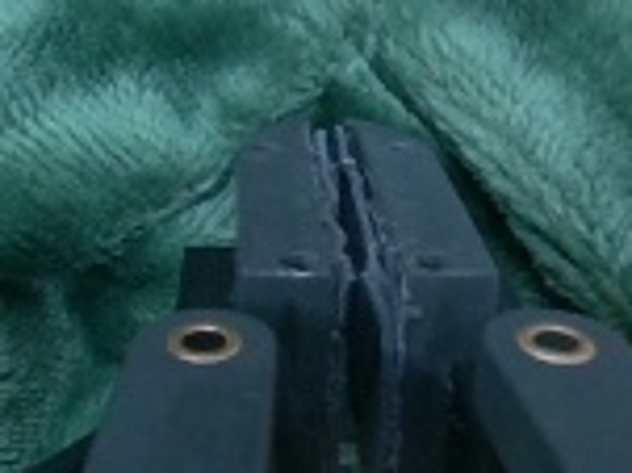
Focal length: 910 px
**Question:** What's the distance to the surface at 353,85 from the camera position in inches?
**Answer:** ~4.0 inches

**Question:** Where along the depth axis is the surface at 571,320, counting from the camera in inches?
**Answer:** ~3.0 inches

**Question:** Give the depth of the surface at 445,219 relative to the camera. Give it in inches.
**Answer:** ~3.3 inches

**Question:** How much farther than the surface at 533,378 is the surface at 437,182 from the camera in inches?
**Answer:** ~0.9 inches

